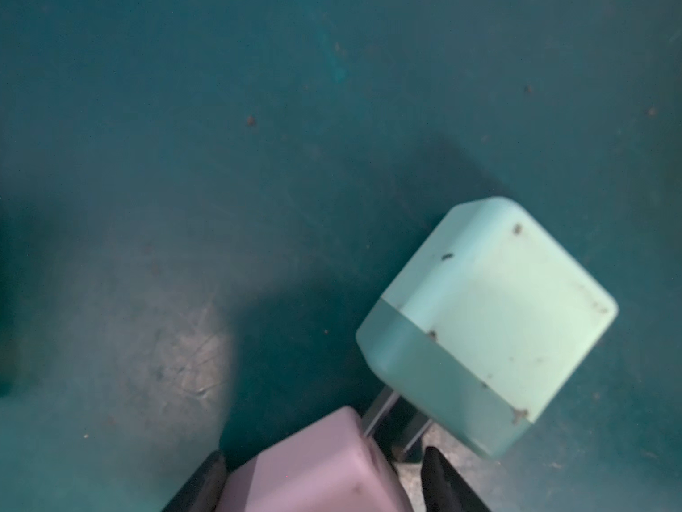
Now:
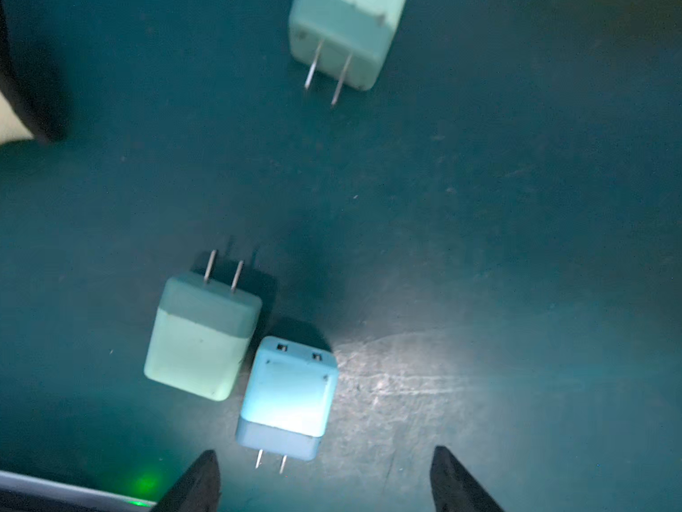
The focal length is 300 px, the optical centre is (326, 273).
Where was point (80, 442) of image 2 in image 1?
out of view
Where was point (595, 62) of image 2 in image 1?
out of view
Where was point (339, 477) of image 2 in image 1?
out of view
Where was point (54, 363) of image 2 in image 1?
out of view
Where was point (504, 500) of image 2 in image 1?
out of view
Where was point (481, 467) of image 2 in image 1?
out of view
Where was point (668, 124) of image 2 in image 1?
out of view
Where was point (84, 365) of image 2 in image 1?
out of view
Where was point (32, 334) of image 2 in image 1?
out of view
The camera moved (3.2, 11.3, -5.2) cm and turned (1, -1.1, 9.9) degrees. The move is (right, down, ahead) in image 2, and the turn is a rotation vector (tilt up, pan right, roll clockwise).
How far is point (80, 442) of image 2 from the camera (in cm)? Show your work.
In image 1: out of view, so can't triangulate
Estimated depth: about 16.8 cm
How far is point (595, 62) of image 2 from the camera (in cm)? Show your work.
In image 1: out of view, so can't triangulate
Estimated depth: about 14.8 cm
